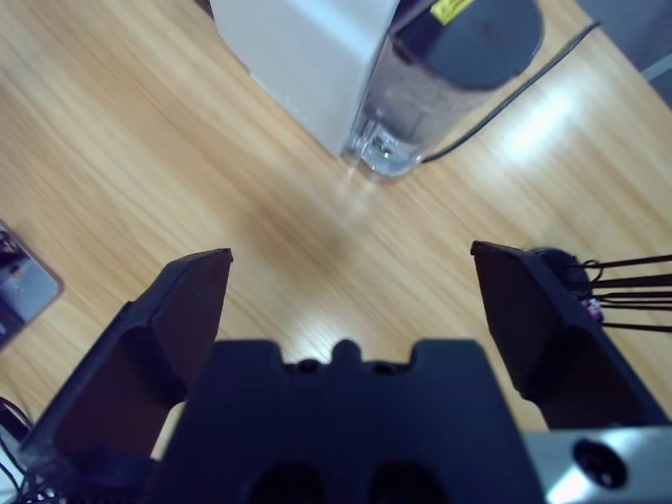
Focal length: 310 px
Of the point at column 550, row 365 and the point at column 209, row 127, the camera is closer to the point at column 550, row 365.
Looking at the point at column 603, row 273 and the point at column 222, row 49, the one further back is the point at column 603, row 273.
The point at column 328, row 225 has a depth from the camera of 0.325 m.
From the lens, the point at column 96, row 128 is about 0.295 m away.
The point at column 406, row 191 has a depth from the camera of 0.345 m.
